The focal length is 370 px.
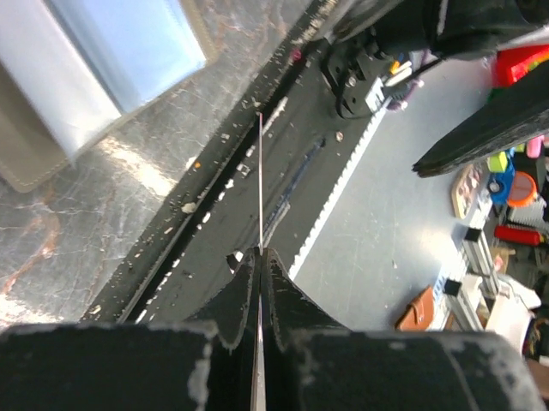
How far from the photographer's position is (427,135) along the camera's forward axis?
20.82 inches

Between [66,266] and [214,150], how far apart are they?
0.440ft

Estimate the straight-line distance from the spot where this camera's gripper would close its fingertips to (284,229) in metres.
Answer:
0.20

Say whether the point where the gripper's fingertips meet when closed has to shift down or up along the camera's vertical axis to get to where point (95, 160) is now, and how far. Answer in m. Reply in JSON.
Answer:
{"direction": "up", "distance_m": 0.046}

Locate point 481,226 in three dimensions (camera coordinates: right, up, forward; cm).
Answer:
(41.7, -4.2, 75.4)

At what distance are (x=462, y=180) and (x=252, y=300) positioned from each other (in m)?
0.63

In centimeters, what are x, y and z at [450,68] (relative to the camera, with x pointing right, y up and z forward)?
(25.9, 20.1, 55.0)

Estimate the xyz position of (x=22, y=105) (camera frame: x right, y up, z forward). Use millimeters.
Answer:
(-131, 52, 189)

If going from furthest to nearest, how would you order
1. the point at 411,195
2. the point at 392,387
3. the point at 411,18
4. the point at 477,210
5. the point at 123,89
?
the point at 477,210 → the point at 411,195 → the point at 411,18 → the point at 123,89 → the point at 392,387

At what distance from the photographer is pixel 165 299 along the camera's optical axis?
0.892 ft

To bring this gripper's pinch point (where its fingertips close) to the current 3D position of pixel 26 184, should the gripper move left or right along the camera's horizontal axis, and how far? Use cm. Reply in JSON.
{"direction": "left", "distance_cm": 12.8}

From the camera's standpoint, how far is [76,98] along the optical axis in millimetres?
203

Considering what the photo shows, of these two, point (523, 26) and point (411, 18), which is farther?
point (411, 18)

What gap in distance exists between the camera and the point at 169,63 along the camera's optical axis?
0.23 metres

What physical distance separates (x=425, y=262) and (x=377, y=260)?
15.0 centimetres

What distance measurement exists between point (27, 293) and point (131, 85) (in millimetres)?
136

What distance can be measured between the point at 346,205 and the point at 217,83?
20.4cm

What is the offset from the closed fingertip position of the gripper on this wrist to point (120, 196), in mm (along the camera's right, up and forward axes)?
(-94, 25, 89)

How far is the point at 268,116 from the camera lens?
0.32 meters

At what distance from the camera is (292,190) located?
35.0cm

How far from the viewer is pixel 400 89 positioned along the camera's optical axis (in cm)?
44.3

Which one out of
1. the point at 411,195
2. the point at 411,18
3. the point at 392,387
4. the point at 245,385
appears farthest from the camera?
the point at 411,195

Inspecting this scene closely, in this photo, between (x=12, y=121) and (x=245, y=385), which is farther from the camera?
(x=12, y=121)

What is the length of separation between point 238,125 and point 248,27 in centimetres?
7.5

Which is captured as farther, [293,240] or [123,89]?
[293,240]

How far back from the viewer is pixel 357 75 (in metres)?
0.38

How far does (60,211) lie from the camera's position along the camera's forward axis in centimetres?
21.4
